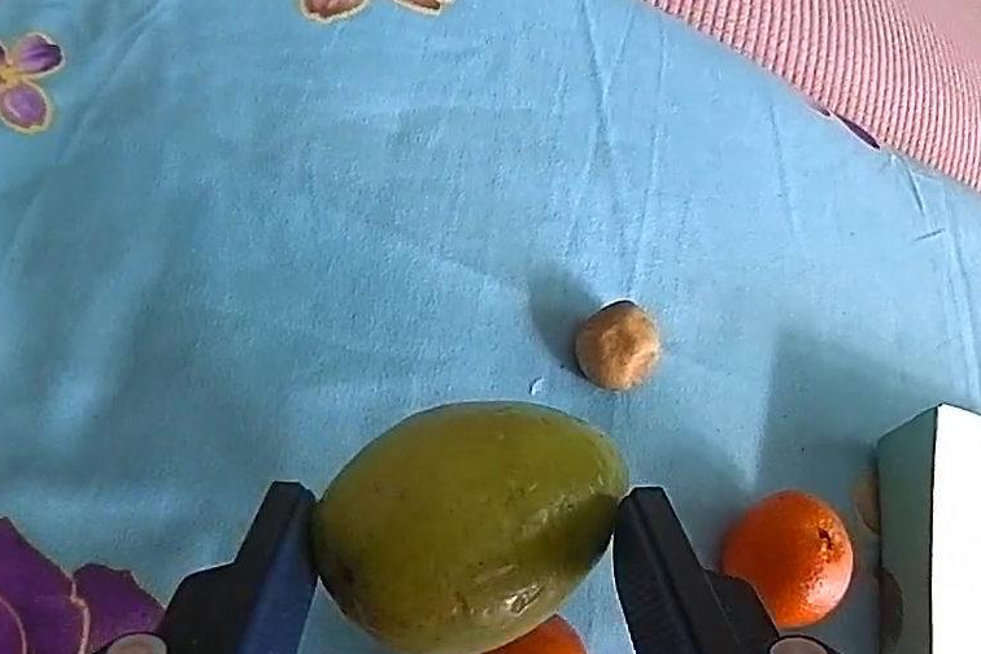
- is the small tan fruit at [620, 341] thinner than 4 cm across
= yes
- From this photo, how wide is the green fruit at [454, 535] in cm? No need to be exact. Digits only.
= 4
- The blue flowered cloth at [14, 190] or the green fruit at [454, 535]: which one is farther away from the camera?
= blue flowered cloth
